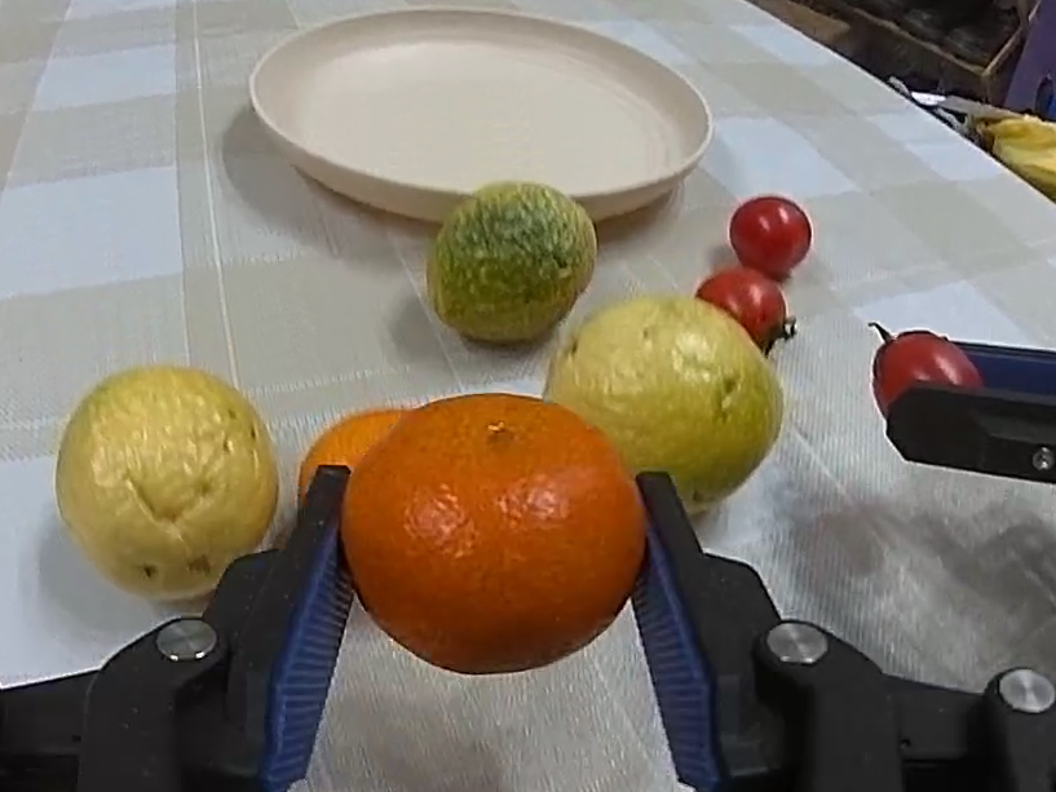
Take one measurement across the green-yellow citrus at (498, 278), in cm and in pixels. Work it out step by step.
Physical size ≈ 5.0 cm
Opposite edges: (460, 336), (557, 190)
Apparent size = √((557 - 460)² + (336 - 190)²) = 175 px
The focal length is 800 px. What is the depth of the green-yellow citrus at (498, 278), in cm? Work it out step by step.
Depth = focal length · physical size / apparent size = 800 · 5.0 / 175 = 22.9 cm
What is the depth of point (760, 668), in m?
0.074
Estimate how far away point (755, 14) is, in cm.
58.0
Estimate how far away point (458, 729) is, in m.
0.142
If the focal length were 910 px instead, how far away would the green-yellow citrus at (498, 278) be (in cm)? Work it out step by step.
Depth = focal length · physical size / apparent size = 910 · 5.0 / 175 = 26.0 cm
